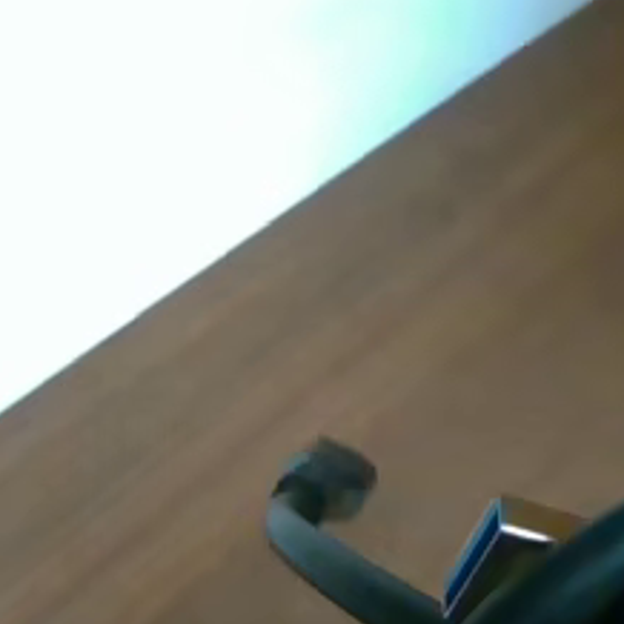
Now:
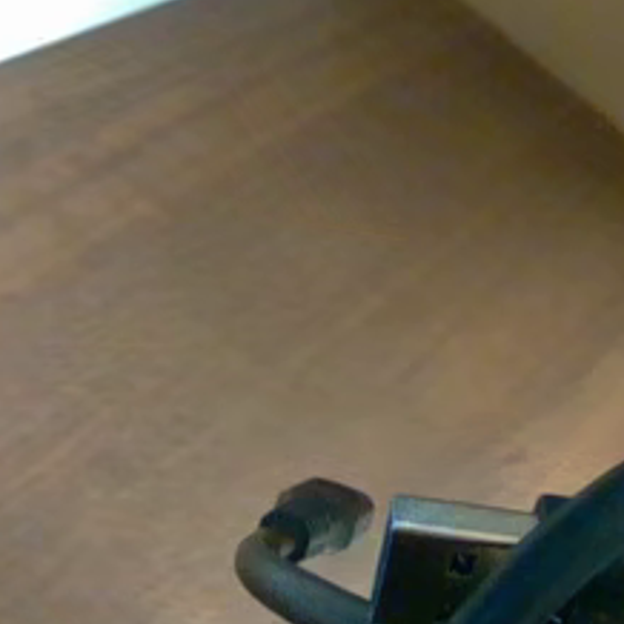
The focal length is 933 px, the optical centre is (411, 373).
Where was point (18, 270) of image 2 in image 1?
[465, 322]
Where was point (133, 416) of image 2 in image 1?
[602, 456]
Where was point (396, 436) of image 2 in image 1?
out of view
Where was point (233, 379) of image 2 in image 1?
out of view
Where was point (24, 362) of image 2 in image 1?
[486, 412]
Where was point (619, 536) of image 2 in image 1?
on the gripper
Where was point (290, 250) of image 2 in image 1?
out of view
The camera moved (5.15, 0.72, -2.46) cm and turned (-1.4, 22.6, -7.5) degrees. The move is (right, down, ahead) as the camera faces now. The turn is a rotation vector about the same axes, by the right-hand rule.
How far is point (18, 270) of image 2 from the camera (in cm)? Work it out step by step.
Same point in image 1: (465, 322)
Lens distortion: small
With the camera's turn undone = (465, 322) rotated by (1.4, -22.6, 7.5) degrees = (94, 278)
Shift in x = 94 - 18 = 76 px
Pixels from centre = 94 - 411 = -317 px
Depth = (focal length * move right - pixels from centre * move ahead) / shift = (933 * 5.15 - (-317) * (-2.46)) / 76 = (4804.95 - 779.82) / 76 = 4025.13 / 76 = 53.0 cm
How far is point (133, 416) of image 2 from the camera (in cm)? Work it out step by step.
Same point in image 1: (602, 456)
Lens distortion: small
With the camera's turn undone = (602, 456) rotated by (1.4, -22.6, 7.5) degrees = (219, 433)
Shift in x = 219 - 133 = 86 px
Pixels from centre = 219 - 411 = -192 px
Depth = (focal length * move right - pixels from centre * move ahead) / shift = (933 * 5.15 - (-192) * (-2.46)) / 86 = (4804.95 - 472.32) / 86 = 4332.63 / 86 = 50.4 cm
